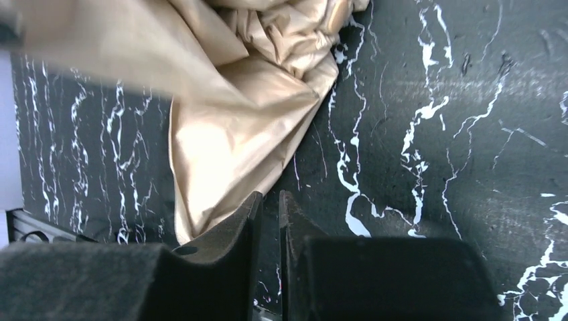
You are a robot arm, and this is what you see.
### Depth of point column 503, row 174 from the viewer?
19 cm or so.

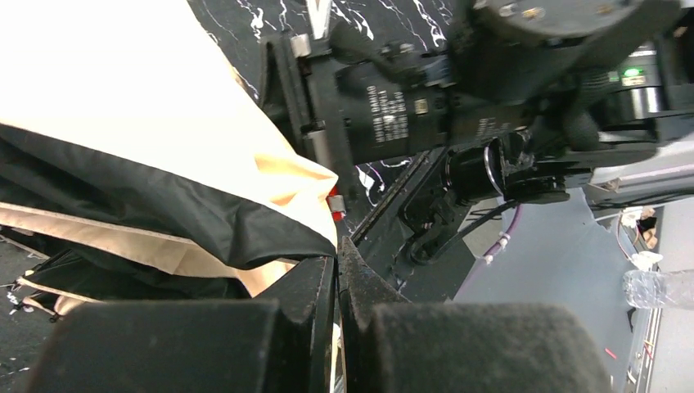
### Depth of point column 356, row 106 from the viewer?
18 cm or so.

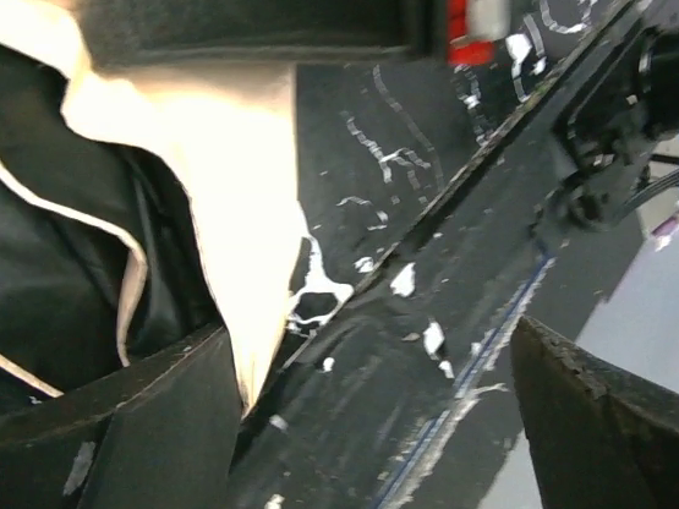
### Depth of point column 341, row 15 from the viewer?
11 cm or so.

